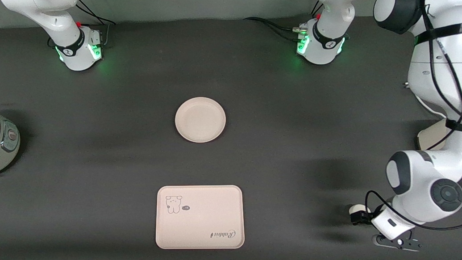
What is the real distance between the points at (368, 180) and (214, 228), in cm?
57.6
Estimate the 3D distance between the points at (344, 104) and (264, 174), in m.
0.44
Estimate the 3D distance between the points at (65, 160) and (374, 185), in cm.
114.5
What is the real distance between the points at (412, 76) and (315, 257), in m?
0.61
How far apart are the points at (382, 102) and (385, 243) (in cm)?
54.3
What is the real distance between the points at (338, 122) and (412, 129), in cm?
27.2
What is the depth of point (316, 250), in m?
0.97
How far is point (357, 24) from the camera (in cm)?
128.6
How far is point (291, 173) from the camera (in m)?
1.07
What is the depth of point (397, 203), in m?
0.73
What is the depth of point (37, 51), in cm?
131.7
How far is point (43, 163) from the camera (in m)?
1.12
